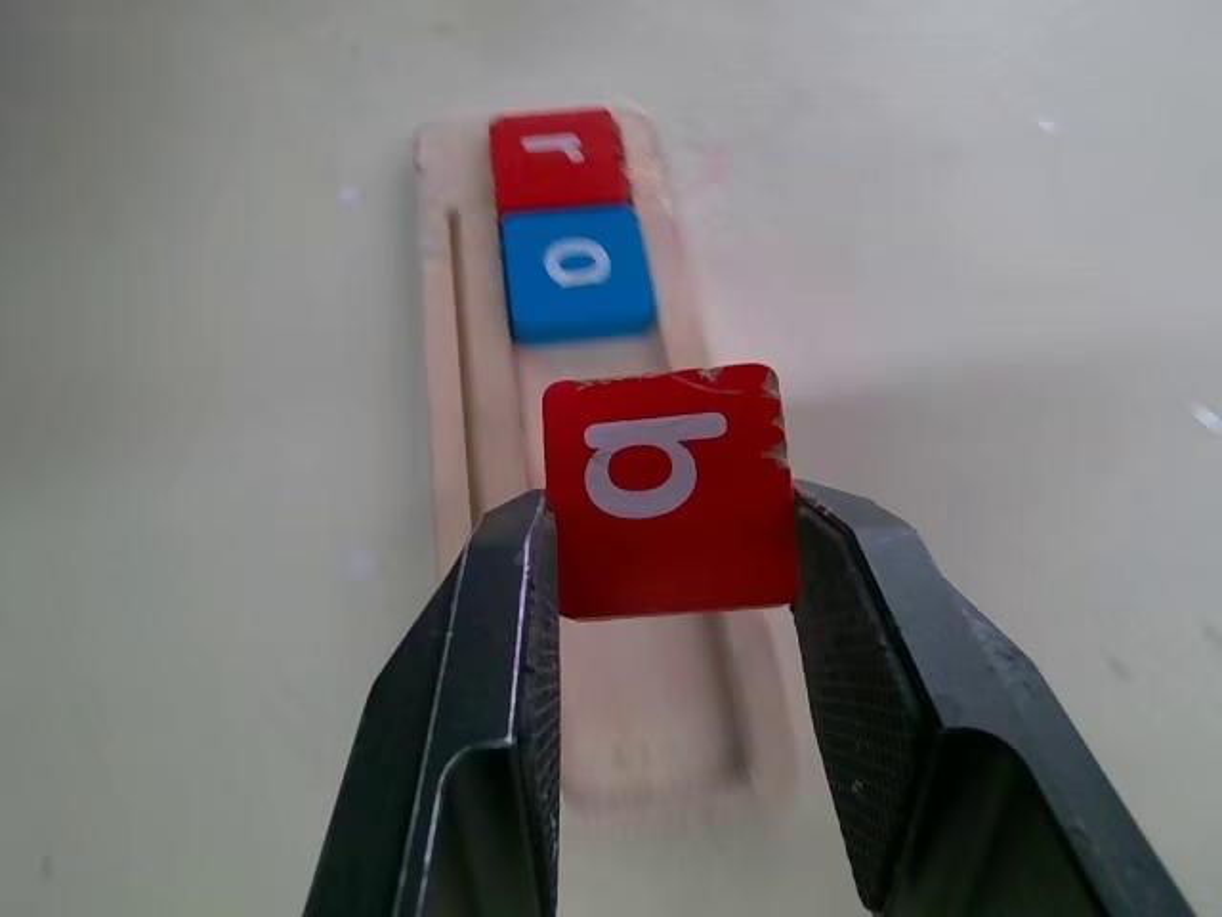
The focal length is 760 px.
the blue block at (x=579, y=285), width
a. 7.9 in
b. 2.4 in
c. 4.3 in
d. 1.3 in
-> d
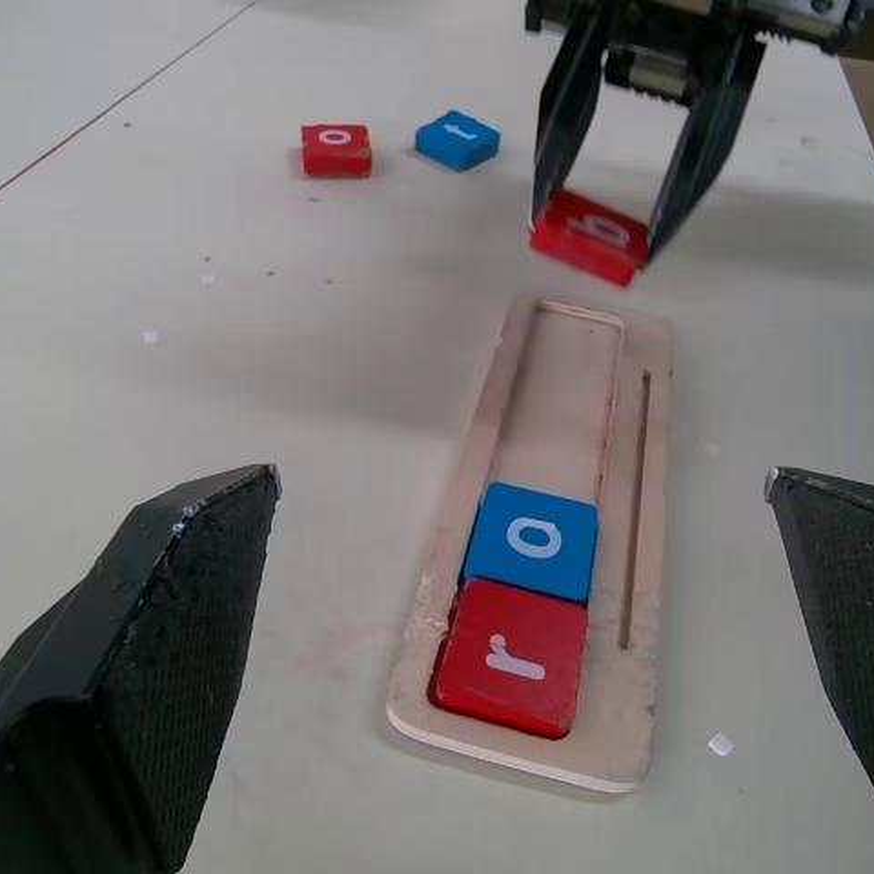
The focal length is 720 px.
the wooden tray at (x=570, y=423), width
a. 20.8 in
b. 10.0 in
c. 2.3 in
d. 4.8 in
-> c
